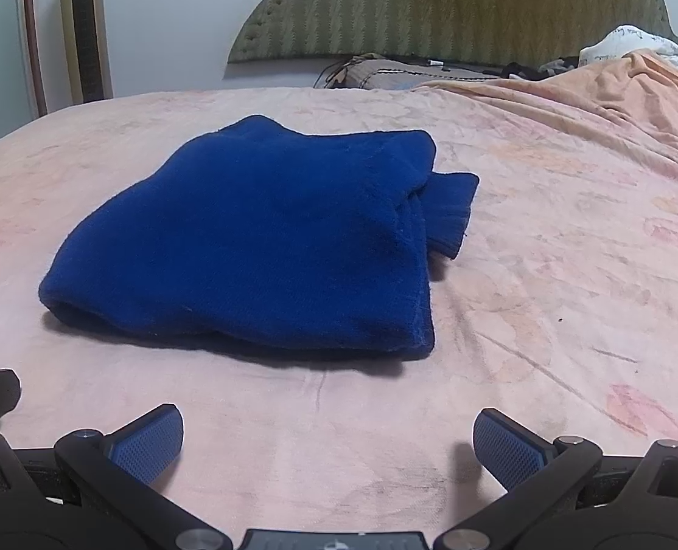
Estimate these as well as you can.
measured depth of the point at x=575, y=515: 5.7 cm
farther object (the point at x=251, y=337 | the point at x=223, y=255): The point at x=223, y=255
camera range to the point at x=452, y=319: 22.6 cm
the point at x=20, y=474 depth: 6.1 cm
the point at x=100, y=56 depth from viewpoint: 114.8 cm
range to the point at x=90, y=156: 47.3 cm
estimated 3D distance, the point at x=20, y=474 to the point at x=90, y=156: 50.8 cm
